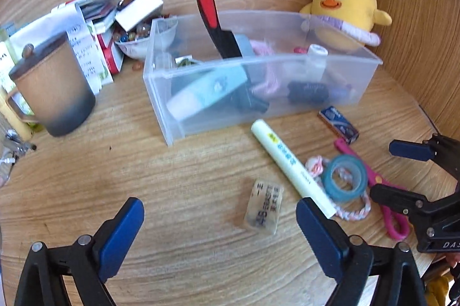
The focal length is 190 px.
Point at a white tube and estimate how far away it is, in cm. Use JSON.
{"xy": [291, 165], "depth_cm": 14.7}
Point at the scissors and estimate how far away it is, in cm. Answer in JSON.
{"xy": [373, 177], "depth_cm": 14.0}
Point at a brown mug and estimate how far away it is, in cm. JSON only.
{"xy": [59, 96], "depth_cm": 15.9}
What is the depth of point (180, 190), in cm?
15.3
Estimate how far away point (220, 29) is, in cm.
20.0
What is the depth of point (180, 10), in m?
0.297
